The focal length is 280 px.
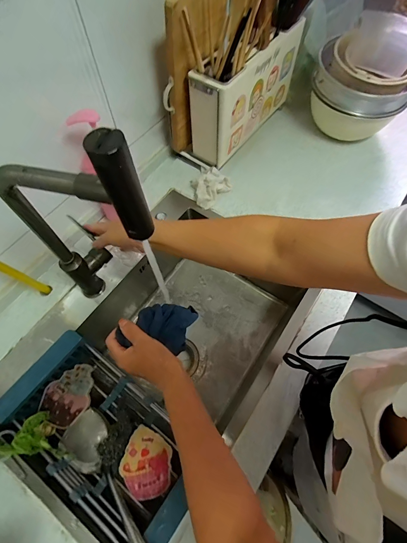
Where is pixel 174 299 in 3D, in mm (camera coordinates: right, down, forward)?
(-84, 83, 816)

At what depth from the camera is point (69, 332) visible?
575 mm

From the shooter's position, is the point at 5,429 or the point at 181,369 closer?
the point at 181,369

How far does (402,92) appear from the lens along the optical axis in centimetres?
66.4

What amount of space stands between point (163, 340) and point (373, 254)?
29.9 cm

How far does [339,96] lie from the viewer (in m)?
0.685

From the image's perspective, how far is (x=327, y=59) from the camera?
2.358 feet

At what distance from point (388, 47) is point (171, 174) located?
0.661 meters

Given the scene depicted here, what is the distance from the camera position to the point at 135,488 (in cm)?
50.3

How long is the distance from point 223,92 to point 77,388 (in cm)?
66.7

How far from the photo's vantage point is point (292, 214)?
82.2 cm

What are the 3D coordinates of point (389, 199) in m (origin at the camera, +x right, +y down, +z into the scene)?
(0.483, -0.188, 0.727)

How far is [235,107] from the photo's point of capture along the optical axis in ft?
2.033

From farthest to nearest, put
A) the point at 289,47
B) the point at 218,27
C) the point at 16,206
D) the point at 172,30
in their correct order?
the point at 289,47, the point at 218,27, the point at 172,30, the point at 16,206

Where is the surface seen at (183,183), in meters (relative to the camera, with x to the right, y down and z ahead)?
(-0.054, -0.235, 0.748)

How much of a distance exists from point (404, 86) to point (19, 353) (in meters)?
1.035

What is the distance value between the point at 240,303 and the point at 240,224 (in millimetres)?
481

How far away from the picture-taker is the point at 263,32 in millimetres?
585

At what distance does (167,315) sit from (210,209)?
0.375 meters

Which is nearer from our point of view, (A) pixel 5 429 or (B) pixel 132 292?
(A) pixel 5 429

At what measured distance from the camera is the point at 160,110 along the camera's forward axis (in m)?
0.695

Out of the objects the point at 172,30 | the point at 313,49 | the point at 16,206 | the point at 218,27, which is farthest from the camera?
the point at 313,49

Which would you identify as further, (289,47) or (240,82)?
(289,47)
